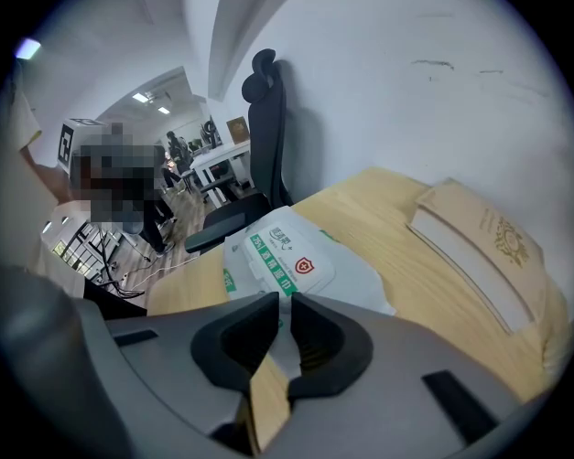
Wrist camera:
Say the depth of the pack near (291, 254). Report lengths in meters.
0.142
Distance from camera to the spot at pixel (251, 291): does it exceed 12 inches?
nope
